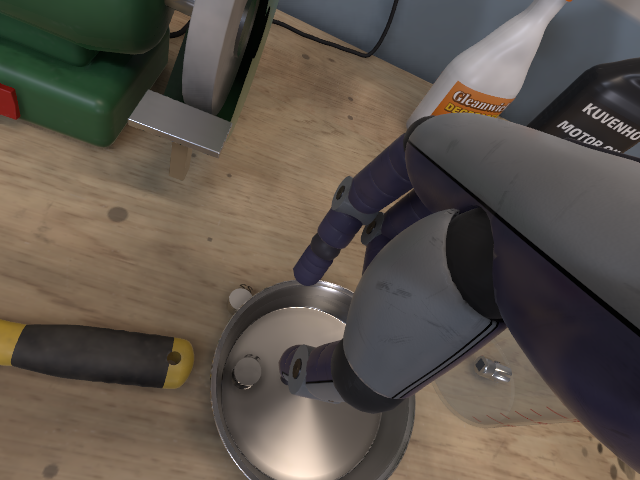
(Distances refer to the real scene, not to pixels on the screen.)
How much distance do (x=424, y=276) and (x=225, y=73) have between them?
27.1cm

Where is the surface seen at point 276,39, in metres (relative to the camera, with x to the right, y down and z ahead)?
(-0.060, -0.276, 0.531)

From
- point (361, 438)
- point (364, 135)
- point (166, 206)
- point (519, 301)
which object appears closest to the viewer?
point (519, 301)

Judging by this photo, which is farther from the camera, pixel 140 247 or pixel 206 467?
pixel 140 247

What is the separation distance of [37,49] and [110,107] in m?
0.07

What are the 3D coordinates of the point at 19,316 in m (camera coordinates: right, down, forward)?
(-0.198, 0.050, 0.255)

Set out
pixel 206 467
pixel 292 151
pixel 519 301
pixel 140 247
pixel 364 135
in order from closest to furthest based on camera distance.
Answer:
pixel 519 301, pixel 206 467, pixel 140 247, pixel 292 151, pixel 364 135

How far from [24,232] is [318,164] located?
0.903ft

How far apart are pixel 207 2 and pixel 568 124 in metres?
0.48

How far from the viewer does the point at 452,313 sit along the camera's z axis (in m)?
0.08

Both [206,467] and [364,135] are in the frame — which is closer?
[206,467]

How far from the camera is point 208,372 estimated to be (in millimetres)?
281

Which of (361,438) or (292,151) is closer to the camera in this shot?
(361,438)

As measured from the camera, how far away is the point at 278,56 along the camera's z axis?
20.19 inches

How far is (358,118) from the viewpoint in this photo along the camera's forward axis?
509mm

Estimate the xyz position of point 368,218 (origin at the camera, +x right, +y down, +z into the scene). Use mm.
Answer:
(22, -10, 174)

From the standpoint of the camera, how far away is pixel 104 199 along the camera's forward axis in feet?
1.05

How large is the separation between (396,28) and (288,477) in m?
0.59

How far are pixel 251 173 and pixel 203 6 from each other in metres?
0.18

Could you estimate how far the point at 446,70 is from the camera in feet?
1.52

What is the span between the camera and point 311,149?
1.457 feet

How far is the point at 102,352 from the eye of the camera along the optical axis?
23.8 centimetres

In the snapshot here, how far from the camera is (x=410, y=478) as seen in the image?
11.65 inches
